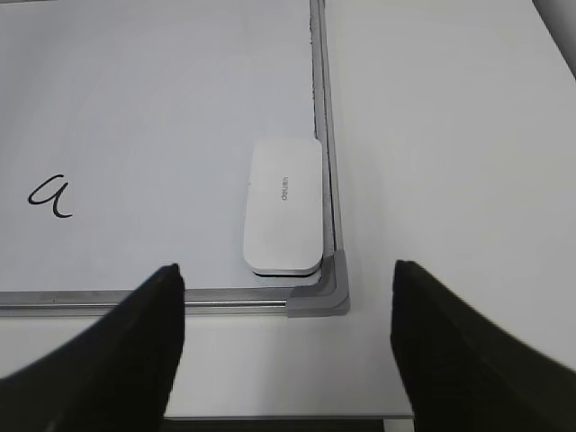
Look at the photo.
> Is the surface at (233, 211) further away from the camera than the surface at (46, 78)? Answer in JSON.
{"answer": false}
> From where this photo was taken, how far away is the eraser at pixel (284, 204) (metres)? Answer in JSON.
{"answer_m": 0.346}
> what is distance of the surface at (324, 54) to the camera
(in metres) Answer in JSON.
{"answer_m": 0.499}
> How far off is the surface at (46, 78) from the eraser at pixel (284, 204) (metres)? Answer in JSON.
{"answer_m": 0.337}
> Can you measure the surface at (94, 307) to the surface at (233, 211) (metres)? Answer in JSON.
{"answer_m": 0.131}
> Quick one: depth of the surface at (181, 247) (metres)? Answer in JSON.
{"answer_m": 0.367}
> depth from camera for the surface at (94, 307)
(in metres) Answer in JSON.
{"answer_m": 0.340}
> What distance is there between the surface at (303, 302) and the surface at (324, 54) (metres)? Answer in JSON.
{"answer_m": 0.297}
